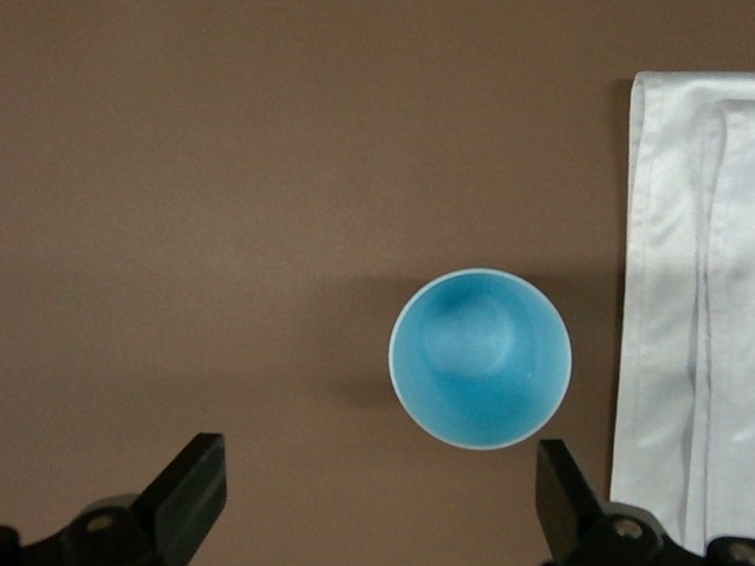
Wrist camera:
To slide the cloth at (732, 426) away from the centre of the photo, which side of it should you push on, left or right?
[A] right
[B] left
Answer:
[B]
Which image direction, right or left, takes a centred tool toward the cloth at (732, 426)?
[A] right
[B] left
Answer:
[A]
